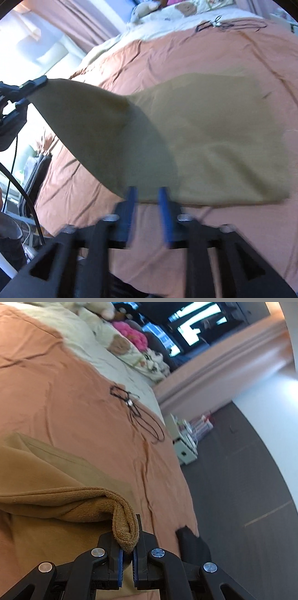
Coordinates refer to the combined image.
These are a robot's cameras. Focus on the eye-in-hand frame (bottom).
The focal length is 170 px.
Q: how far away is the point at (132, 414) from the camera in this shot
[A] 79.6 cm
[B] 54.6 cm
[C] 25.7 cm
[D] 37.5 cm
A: A
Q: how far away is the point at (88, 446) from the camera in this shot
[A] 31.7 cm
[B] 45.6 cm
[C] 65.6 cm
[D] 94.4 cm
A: B
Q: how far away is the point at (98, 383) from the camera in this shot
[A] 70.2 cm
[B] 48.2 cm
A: A
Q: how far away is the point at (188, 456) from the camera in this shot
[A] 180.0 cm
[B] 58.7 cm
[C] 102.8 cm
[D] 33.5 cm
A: A
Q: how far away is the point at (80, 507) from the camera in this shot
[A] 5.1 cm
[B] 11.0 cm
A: B
